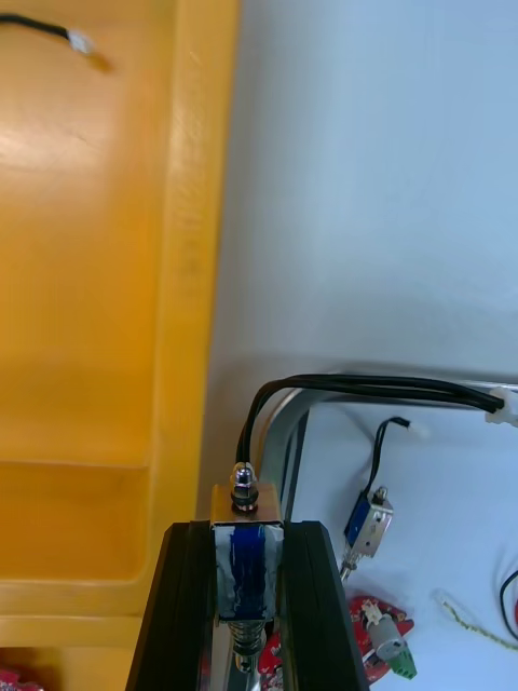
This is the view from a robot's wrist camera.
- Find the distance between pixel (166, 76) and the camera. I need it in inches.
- 6.6 in.
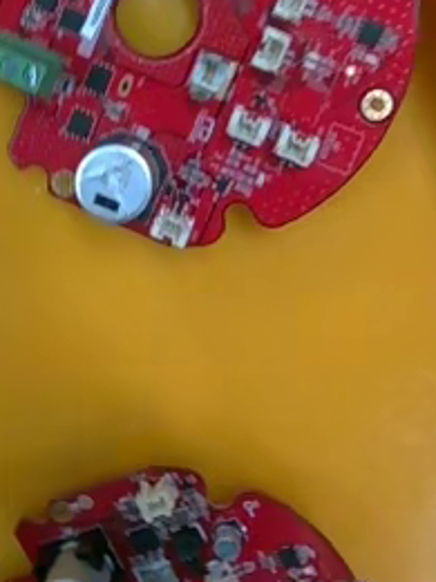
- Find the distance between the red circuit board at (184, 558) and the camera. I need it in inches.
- 8.7 in.
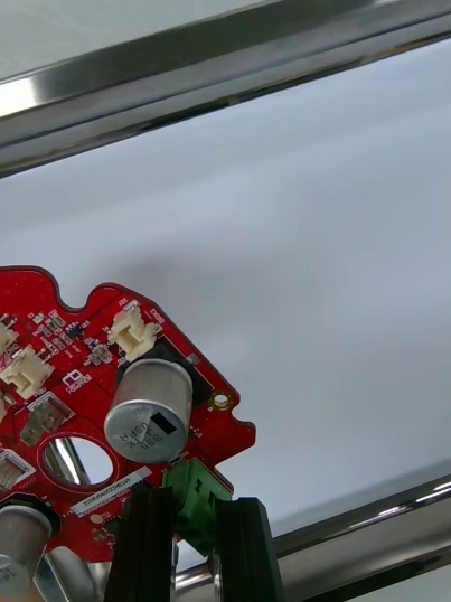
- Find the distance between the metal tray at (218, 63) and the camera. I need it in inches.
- 5.7 in.
